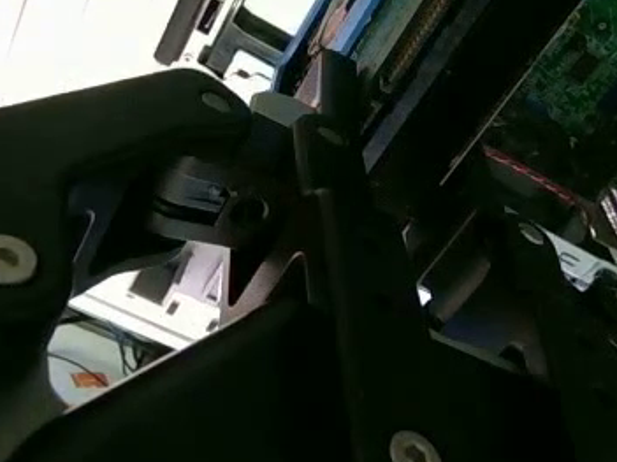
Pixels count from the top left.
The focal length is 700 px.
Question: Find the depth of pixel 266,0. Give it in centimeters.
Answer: The camera is 30.8cm from pixel 266,0.

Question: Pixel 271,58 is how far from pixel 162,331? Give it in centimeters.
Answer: About 41.2cm.

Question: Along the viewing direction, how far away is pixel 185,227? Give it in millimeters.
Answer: About 109mm from the camera.

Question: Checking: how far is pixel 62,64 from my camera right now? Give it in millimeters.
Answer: Pixel 62,64 sits about 511mm away.

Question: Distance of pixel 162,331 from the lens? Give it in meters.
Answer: Around 0.668m.

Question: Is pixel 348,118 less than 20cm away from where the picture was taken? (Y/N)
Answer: Y

